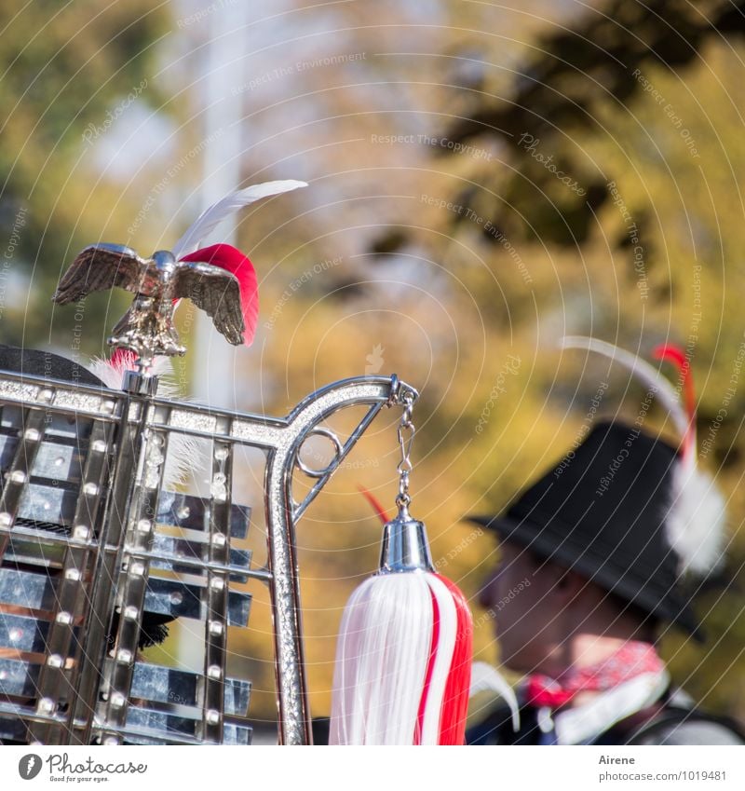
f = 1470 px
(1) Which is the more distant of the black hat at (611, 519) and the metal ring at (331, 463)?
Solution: the black hat
